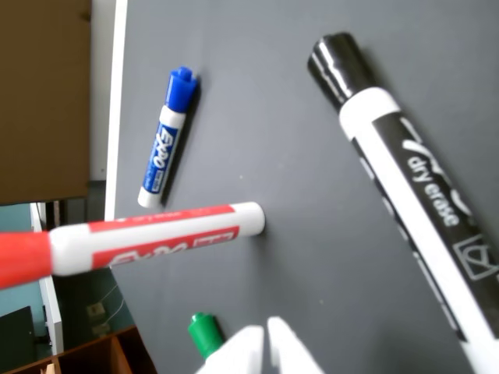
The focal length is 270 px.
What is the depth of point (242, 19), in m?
0.134
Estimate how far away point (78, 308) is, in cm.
148.9
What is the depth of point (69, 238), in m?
0.088
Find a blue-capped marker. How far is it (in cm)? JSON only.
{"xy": [182, 83], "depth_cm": 16.3}
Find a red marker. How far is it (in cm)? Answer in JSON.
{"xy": [83, 247], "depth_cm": 8.9}
